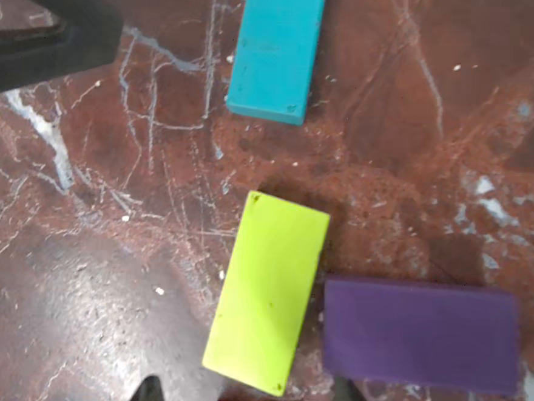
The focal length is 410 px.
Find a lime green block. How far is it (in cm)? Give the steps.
Pixel: (259, 318)
Edge pixels: (225, 282), (305, 304)
Size in pixels = √((305 - 225)² + (304 - 282)²) = 83 px
True size ≈ 2.9 cm
Distance from the camera = focal length × true size / size in pixels = 410 × 2.9 / 83 = 14.3 cm
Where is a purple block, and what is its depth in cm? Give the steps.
Pixel: (437, 335)
Edge pixels: (324, 325), (518, 344)
Size in pixels = √((518 - 324)² + (344 - 325)²) = 195 px
True size ≈ 6.1 cm
Distance from the camera = focal length × true size / size in pixels = 410 × 6.1 / 195 = 12.8 cm
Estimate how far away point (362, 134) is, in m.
0.16
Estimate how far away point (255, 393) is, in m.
0.15
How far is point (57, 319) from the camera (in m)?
0.17
